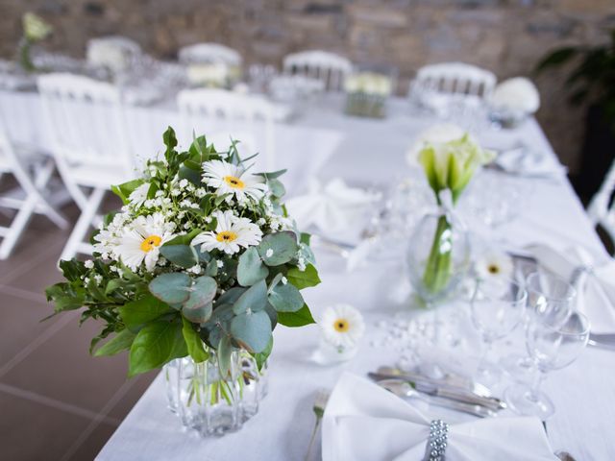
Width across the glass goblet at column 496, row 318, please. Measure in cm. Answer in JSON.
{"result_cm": 6.4}
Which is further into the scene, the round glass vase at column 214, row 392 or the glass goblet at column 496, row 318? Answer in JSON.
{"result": "glass goblet"}
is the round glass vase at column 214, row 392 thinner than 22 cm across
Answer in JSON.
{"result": true}
